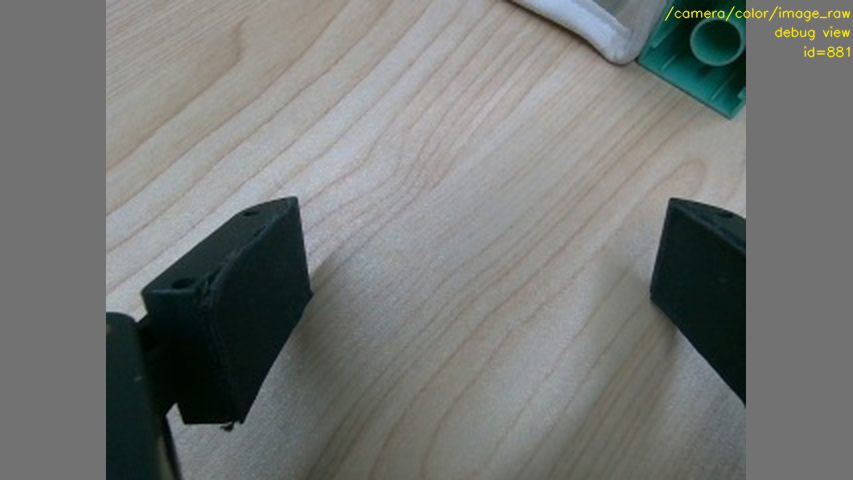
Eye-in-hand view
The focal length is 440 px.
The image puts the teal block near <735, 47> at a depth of 95mm.
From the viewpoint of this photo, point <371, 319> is 100mm away.
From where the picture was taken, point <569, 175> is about 112mm away.
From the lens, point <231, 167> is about 117mm away.
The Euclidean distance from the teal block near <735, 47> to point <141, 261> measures 148mm.
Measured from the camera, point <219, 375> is 63mm away.
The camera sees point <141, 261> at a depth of 107mm.
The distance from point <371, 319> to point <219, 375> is 40mm.
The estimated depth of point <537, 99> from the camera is 122mm.
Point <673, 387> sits 90mm from the camera.
